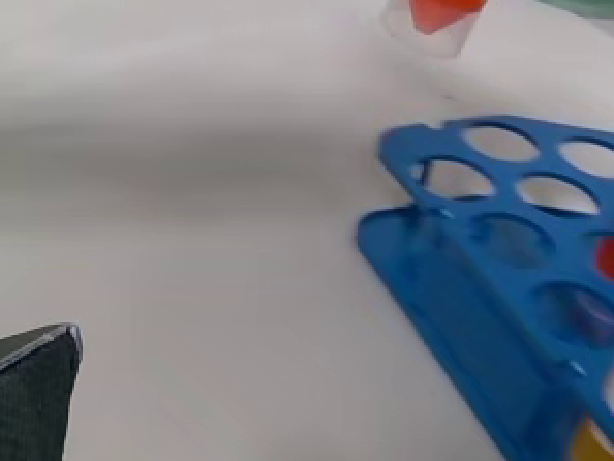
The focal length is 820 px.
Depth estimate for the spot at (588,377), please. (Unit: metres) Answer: 0.211
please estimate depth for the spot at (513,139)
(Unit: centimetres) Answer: 32.5
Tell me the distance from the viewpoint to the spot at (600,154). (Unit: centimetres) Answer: 32.5
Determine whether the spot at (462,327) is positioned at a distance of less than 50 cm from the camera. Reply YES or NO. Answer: YES
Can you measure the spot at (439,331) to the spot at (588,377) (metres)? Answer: 0.058
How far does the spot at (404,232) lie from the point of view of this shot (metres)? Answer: 0.310
